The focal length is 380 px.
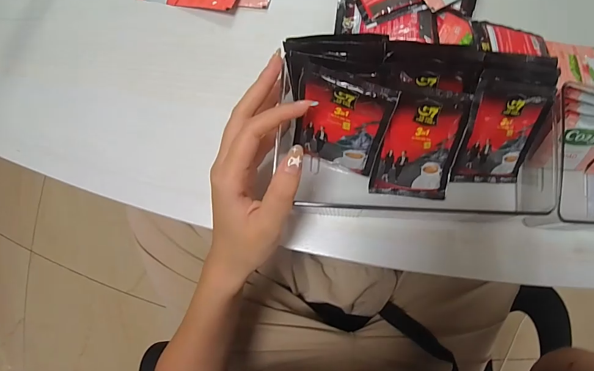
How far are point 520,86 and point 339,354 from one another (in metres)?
0.376

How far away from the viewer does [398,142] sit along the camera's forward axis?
27.0cm

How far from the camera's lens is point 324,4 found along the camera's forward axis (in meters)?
0.342

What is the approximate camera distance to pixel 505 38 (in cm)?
29.9

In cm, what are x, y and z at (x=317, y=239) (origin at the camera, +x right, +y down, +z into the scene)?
(1.7, 4.5, 30.6)

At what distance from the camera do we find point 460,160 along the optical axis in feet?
0.916

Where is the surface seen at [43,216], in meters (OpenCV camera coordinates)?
(-0.961, 0.145, 1.182)

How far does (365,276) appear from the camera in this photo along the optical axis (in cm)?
51.2

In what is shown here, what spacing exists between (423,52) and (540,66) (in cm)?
8.9

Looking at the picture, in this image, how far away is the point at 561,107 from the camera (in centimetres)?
22.5

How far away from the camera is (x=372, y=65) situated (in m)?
0.233

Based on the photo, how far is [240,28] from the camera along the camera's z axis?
0.347m

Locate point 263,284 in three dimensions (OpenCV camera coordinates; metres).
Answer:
(-0.044, 0.127, 0.469)

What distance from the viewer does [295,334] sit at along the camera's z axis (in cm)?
45.8
